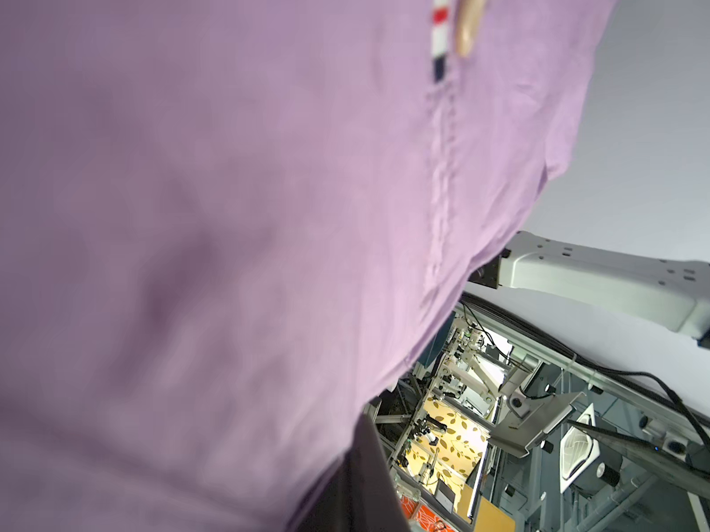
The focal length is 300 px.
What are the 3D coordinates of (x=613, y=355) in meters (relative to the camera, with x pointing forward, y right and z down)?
(0.665, 0.546, 0.178)

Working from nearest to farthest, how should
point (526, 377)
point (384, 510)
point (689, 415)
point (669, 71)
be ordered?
point (384, 510) < point (669, 71) < point (689, 415) < point (526, 377)

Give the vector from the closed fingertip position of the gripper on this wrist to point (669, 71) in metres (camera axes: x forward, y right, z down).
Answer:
(0.389, 0.491, -0.333)

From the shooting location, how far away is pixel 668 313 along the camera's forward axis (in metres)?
0.333

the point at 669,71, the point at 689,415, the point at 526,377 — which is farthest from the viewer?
the point at 526,377

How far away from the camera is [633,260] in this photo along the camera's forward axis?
1.171 ft

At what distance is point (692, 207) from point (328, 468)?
2.455 ft

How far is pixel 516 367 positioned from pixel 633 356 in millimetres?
222

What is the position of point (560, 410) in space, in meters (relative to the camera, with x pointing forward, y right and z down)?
(0.713, 0.467, 0.309)

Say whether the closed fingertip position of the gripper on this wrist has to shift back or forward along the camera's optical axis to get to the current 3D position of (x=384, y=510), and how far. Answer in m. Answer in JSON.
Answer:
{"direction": "back", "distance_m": 0.036}

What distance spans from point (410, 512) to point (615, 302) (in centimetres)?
286.5

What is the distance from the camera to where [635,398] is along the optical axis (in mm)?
646

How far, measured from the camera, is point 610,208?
58.7 cm

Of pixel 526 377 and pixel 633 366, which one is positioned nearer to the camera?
pixel 633 366

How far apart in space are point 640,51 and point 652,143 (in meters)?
0.139

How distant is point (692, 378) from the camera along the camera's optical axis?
1.982 feet

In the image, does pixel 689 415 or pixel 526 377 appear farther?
pixel 526 377

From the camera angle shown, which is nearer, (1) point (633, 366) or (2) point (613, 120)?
(2) point (613, 120)

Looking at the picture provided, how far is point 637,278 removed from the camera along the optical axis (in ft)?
1.119

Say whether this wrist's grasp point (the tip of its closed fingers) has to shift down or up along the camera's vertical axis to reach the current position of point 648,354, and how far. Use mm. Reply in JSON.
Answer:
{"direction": "down", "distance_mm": 116}

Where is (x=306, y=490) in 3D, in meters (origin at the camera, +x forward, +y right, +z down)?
(0.065, -0.011, 0.046)

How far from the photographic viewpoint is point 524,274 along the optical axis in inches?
16.09

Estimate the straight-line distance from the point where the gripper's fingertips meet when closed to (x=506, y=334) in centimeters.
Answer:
76.4

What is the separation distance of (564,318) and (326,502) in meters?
0.785

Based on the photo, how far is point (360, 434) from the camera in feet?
0.268

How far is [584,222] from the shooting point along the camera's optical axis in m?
0.619
